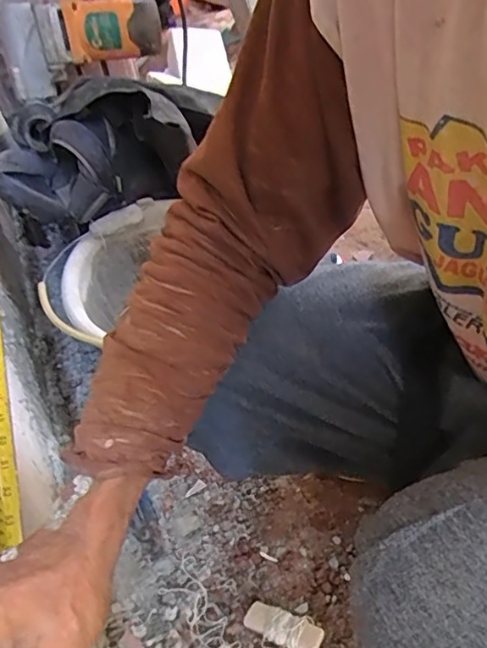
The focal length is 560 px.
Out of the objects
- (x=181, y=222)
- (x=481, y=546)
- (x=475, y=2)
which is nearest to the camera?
(x=481, y=546)

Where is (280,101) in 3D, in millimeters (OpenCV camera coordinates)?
(20, -117, 307)

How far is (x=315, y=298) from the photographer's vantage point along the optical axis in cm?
45.4

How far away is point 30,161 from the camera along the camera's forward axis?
0.863 m

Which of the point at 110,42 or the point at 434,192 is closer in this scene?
the point at 434,192

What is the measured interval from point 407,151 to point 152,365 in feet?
0.618

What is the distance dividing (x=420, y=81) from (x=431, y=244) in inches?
3.51

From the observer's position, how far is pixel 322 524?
67.6cm

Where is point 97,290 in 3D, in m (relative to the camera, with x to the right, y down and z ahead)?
(-0.207, -0.045, 0.813)

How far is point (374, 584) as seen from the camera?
190 millimetres

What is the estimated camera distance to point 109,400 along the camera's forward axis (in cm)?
33.3

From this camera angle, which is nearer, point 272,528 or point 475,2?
point 475,2

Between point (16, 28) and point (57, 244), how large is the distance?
394 mm

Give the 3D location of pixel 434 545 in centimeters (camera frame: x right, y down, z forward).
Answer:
(6.5, 7.5, 17.8)

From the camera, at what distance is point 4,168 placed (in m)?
0.816

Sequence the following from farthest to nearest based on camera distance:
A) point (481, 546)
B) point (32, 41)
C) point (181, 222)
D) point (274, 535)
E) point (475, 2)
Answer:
point (32, 41), point (274, 535), point (181, 222), point (475, 2), point (481, 546)

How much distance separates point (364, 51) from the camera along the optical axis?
278 millimetres

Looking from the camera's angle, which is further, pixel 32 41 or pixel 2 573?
pixel 32 41

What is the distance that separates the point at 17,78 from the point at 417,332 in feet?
2.393

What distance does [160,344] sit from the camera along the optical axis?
13.58 inches

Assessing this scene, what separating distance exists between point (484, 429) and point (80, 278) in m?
0.550

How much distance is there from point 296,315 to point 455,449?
0.513 feet

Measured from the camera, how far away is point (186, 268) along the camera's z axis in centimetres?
35.8
